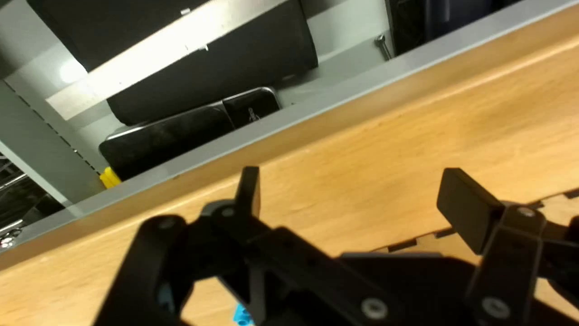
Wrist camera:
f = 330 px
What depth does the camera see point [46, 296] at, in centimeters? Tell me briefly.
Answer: Point [46, 296] appears at a camera distance of 28.4cm.
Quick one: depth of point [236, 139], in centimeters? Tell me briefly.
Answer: In camera coordinates, point [236, 139] has a depth of 25.3cm.
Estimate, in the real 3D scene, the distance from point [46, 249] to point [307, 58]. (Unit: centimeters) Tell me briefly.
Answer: Point [46, 249] and point [307, 58] are 26.2cm apart.
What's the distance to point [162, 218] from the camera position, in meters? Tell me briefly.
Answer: From the lens, point [162, 218] is about 0.104m away.
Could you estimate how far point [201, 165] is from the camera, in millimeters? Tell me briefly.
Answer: From where the picture was taken, point [201, 165] is about 247mm away.
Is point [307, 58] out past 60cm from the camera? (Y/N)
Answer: N
